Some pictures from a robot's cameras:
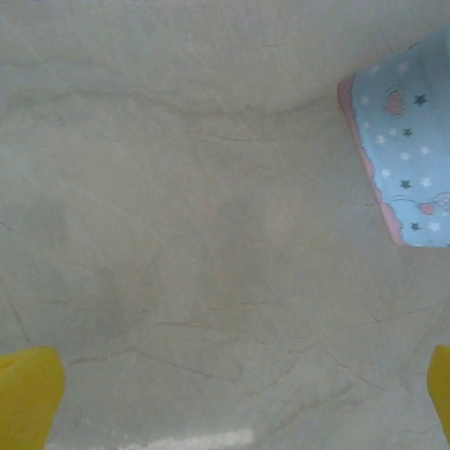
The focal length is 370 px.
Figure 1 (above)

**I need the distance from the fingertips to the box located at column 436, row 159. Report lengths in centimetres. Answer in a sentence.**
The straight-line distance between the gripper tips and the box located at column 436, row 159 is 17.0 cm.

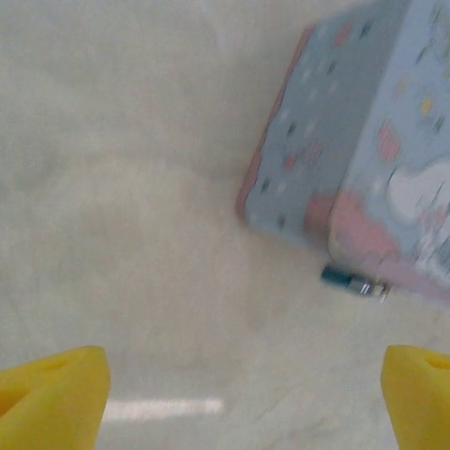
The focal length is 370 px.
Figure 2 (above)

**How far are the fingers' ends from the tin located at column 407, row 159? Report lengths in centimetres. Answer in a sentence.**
From the end effector fingertips to the tin located at column 407, row 159 it is 11.2 cm.

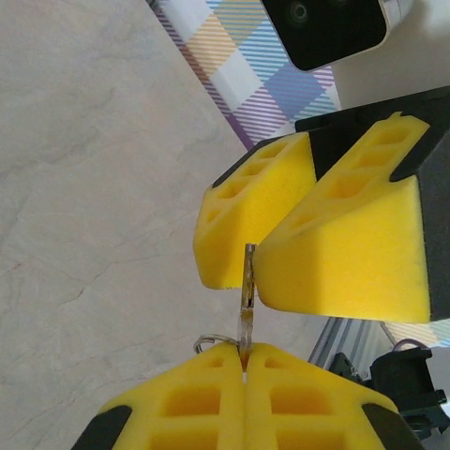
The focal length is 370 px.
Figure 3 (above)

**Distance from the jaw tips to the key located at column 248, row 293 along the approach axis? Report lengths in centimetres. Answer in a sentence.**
Counting only the direction the gripper points, the key located at column 248, row 293 is ahead of the jaw tips by 0.8 cm.

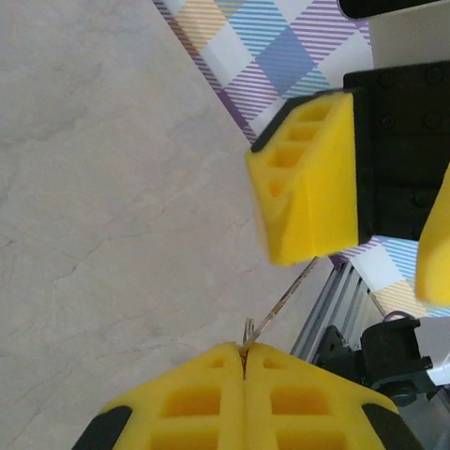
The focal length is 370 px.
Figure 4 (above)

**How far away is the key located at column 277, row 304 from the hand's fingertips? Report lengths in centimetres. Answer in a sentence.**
Measured from the fingertips, the key located at column 277, row 304 is 41.1 cm away.

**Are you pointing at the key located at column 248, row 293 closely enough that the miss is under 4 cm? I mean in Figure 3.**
yep

